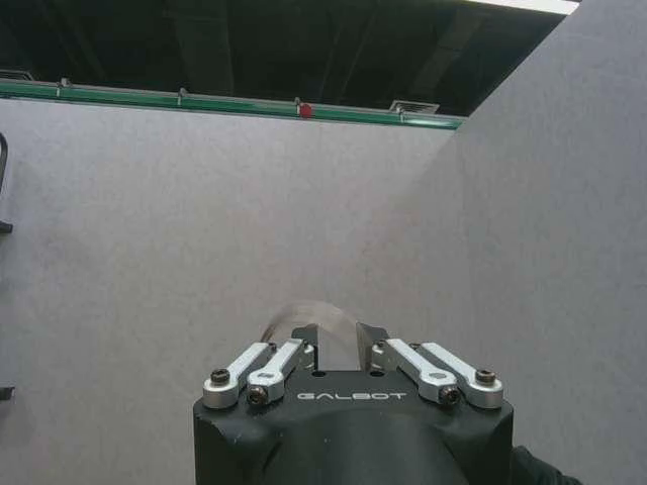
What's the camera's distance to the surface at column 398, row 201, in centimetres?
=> 170.2 centimetres
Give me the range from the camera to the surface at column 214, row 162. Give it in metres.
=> 1.598 metres
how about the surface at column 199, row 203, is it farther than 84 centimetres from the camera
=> yes
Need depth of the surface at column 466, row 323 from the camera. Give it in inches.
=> 64.1 inches
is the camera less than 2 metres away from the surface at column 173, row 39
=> no
